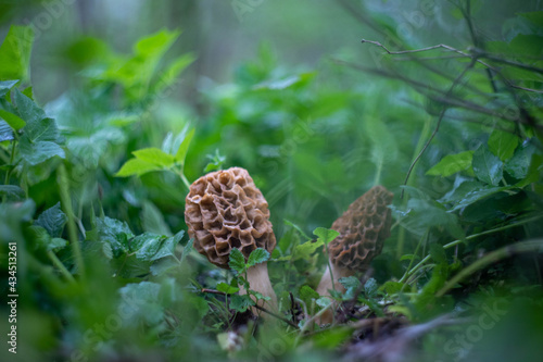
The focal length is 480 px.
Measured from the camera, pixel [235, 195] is 13.3 in away.
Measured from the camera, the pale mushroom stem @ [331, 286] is 13.9 in away.
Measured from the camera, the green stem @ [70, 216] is 12.4 in away.
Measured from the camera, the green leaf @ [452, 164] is 13.3 in away.
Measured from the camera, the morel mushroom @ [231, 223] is 13.2 in away.
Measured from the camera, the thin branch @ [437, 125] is 12.4 in away.
